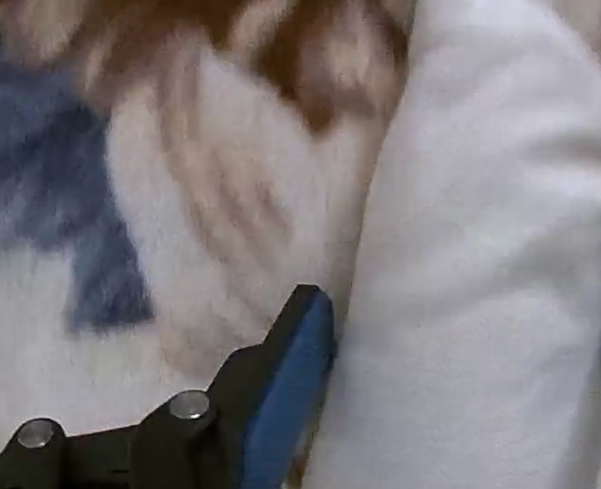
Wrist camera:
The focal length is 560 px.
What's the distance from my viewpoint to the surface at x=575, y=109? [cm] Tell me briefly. Approximately 10.6 cm.
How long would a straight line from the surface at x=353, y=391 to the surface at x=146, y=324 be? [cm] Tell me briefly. Around 5.1 cm.
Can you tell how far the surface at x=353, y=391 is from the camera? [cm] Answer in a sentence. The camera is 12.6 cm from the surface at x=353, y=391.
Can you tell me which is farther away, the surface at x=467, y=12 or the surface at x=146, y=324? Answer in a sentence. The surface at x=146, y=324 is the farther one.
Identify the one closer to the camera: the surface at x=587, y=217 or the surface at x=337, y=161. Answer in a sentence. The surface at x=587, y=217 is nearer the lens.
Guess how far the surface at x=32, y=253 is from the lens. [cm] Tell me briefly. 12.2 cm.
